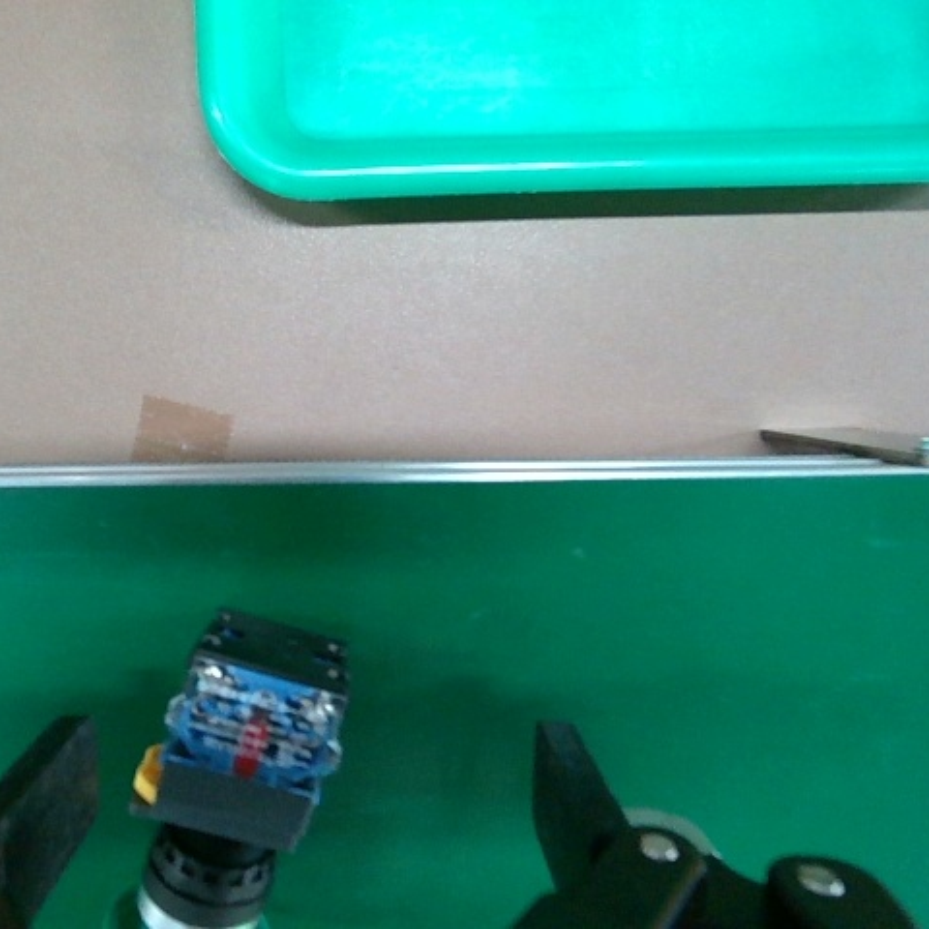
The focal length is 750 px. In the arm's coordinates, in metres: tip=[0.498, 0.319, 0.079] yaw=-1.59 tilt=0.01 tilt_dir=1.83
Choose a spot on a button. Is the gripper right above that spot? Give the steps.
Button: at (246, 744)
Going straight down, the gripper lands at: (321, 740)
Error right in the image ≈ -0.013 m
Error up in the image ≈ 0.010 m
Image right, in the arm's axes = (cos(yaw), sin(yaw)) = (cos(-1.59), sin(-1.59)) = (-0.019, -1.000)
Image up, in the arm's axes = (-sin(yaw), cos(yaw)) = (1.000, -0.019)
Move = error right × image right + error up × image up = -0.013 × (-0.019, -1.000) + 0.010 × (1.000, -0.019) = (0.010, 0.013) m
Goal = tip + move = (0.498, 0.319) + (0.010, 0.013) = (0.508, 0.332) m
Length of the move = √(0.010² + 0.013²) = 0.016 m
Lined up (within 0.02 m)? 0.016 < 0.02, so yes
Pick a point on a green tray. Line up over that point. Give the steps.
Green tray: at (579, 117)
Going straight down, the gripper lands at: (321, 740)
Error right in the image ≈ 0.076 m
Error up in the image ≈ 0.156 m
Image right, in the arm's axes = (cos(yaw), sin(yaw)) = (cos(-1.59), sin(-1.59)) = (-0.019, -1.000)
Image up, in the arm's axes = (-sin(yaw), cos(yaw)) = (1.000, -0.019)
Move = error right × image right + error up × image up = 0.076 × (-0.019, -1.000) + 0.156 × (1.000, -0.019) = (0.155, -0.079) m
Goal = tip + move = (0.498, 0.319) + (0.155, -0.079) = (0.653, 0.240) m
Length of the move = √(0.155² + (-0.079)²) = 0.174 m
Already lined up (within 0.02 m)? 0.174 ≥ 0.02, so no
